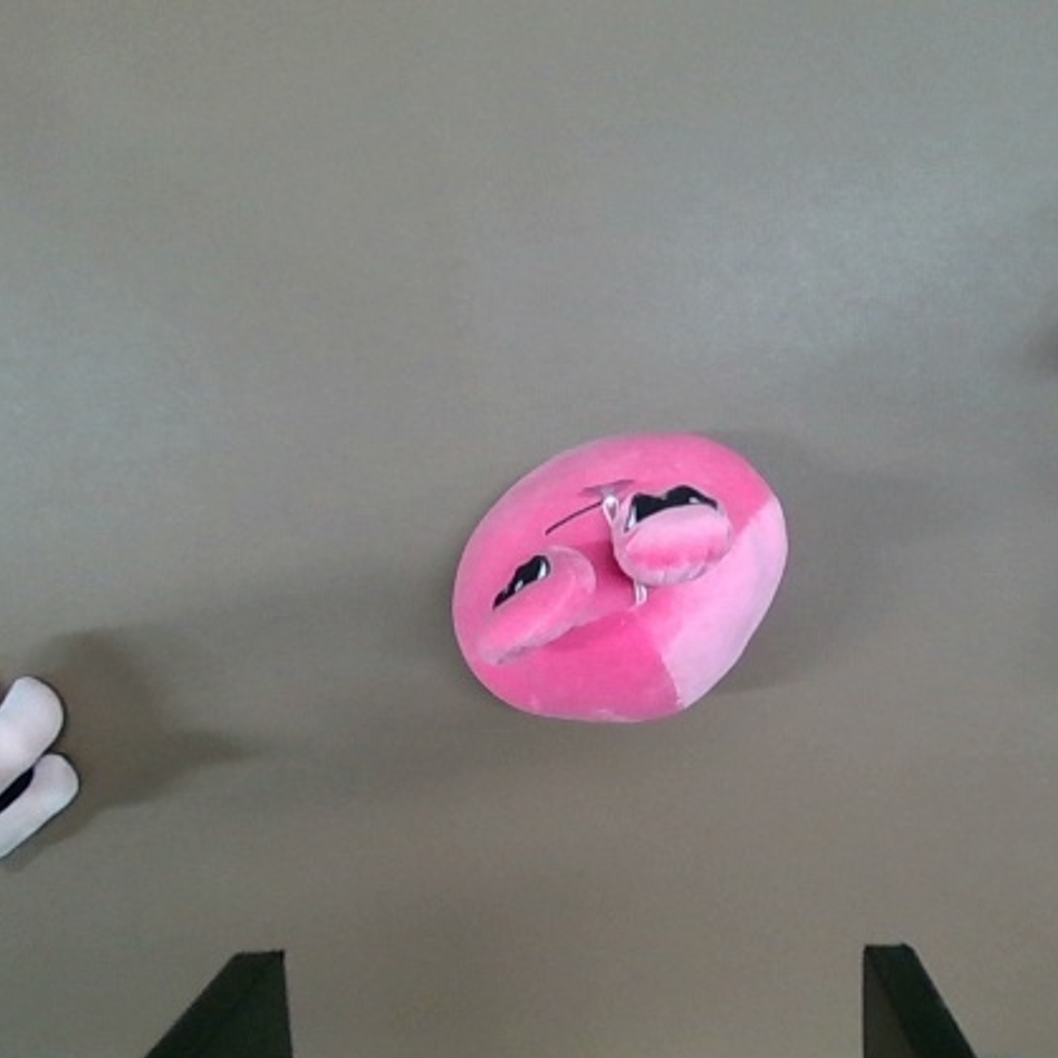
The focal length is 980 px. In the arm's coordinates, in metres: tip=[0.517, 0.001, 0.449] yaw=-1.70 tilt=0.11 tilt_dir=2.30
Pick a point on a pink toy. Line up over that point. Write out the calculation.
Pink toy: pixel (617, 579)
Going straight down, the gripper lands at: (658, 608)
Offset right in the image ≈ -0.019 m
Offset up in the image ≈ 0.016 m
Image right, in the arm's axes = (cos(yaw), sin(yaw)) = (cos(-1.70), sin(-1.70)) = (-0.129, -0.992)
Image up, in the arm's axes = (-sin(yaw), cos(yaw)) = (0.992, -0.129)
Move = offset right * image right + offset up * image up = -0.019 * (-0.129, -0.992) + 0.016 * (0.992, -0.129) = (0.018, 0.017) m
Target = tip + move = (0.517, 0.001) + (0.018, 0.017) = (0.535, 0.018) m
Length of the move = sqrt(0.018^2 + 0.017^2) = 0.025 m
Already lined up (within 0.02 m)? 0.025 >= 0.02, so no
